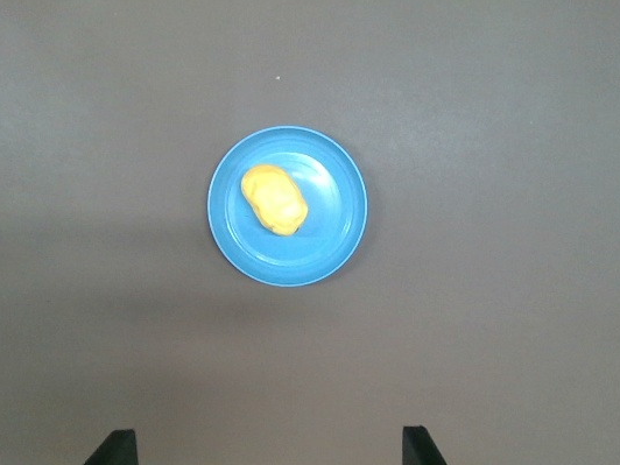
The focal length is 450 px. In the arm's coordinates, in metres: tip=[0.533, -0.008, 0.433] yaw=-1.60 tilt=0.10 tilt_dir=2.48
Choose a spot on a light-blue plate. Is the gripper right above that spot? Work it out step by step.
Light-blue plate: pixel (303, 258)
Spot straight below the gripper: (307, 254)
Gap right in the picture: about -0.005 m
Gap up in the picture: about -0.005 m
Picture right, in the arm's axes = (cos(yaw), sin(yaw)) = (cos(-1.60), sin(-1.60)) = (-0.029, -1.000)
Picture up, in the arm's axes = (-sin(yaw), cos(yaw)) = (1.000, -0.029)
Move = gap right * picture right + gap up * picture up = -0.005 * (-0.029, -1.000) + (-0.005) * (1.000, -0.029) = (-0.005, 0.005) m
Goal = tip + move = (0.533, -0.008) + (-0.005, 0.005) = (0.528, -0.003) m
Distance to move = sqrt((-0.005)^2 + 0.005^2) = 0.007 m
Lined up (within 0.02 m)? 0.007 < 0.02, so yes
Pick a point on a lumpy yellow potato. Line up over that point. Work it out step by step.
Lumpy yellow potato: pixel (275, 198)
Spot straight below the gripper: (307, 254)
Gap right in the picture: about -0.034 m
Gap up in the picture: about 0.072 m
Picture right, in the arm's axes = (cos(yaw), sin(yaw)) = (cos(-1.60), sin(-1.60)) = (-0.029, -1.000)
Picture up, in the arm's axes = (-sin(yaw), cos(yaw)) = (1.000, -0.029)
Move = gap right * picture right + gap up * picture up = -0.034 * (-0.029, -1.000) + 0.072 * (1.000, -0.029) = (0.073, 0.032) m
Goal = tip + move = (0.533, -0.008) + (0.073, 0.032) = (0.606, 0.024) m
Distance to move = sqrt(0.073^2 + 0.032^2) = 0.080 m
Lined up before the move (within 0.02 m)? 0.080 >= 0.02, so no
